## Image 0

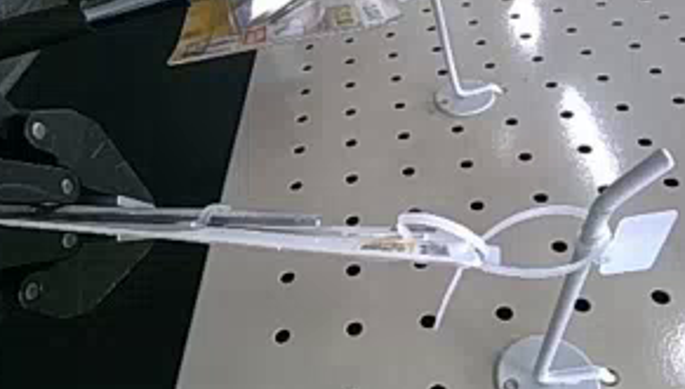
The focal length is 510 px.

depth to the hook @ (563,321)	13.7 centimetres.
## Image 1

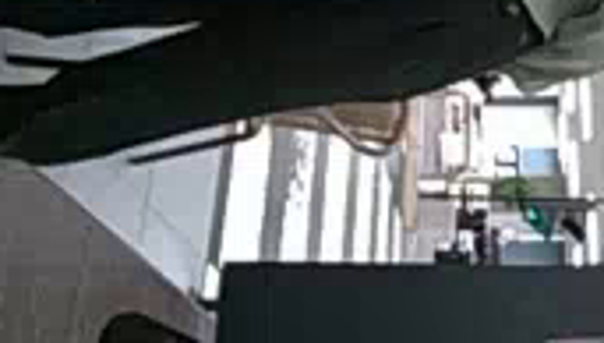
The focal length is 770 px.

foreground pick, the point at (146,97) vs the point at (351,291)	The point at (351,291).
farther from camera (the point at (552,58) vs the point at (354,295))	The point at (552,58).
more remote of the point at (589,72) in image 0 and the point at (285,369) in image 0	The point at (589,72) in image 0.
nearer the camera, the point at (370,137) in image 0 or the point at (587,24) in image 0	The point at (370,137) in image 0.
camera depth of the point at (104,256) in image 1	48.8 centimetres.
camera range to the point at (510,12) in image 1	118.1 centimetres.
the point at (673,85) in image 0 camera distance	27.0 centimetres.
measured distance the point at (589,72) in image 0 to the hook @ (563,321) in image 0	20.5 centimetres.
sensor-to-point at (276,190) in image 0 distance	26.7 centimetres.
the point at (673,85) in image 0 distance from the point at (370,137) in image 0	16.6 centimetres.
